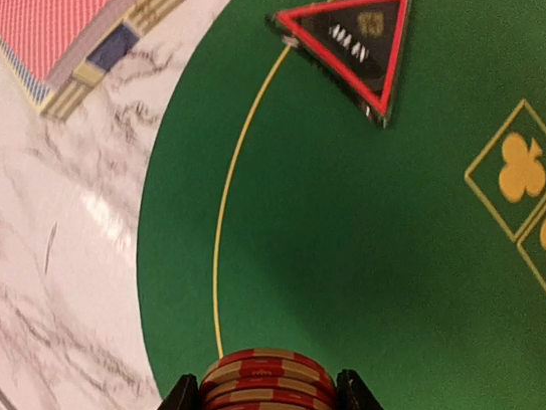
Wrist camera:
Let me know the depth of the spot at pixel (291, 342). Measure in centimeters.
14.6 cm.

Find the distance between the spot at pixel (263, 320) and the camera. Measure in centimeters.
14.7 cm.

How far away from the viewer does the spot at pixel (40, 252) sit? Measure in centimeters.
15.4 cm.

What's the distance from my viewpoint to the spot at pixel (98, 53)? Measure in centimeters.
13.1 cm.

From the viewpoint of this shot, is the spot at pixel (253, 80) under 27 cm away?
Yes.

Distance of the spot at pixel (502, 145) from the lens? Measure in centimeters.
13.7 cm.

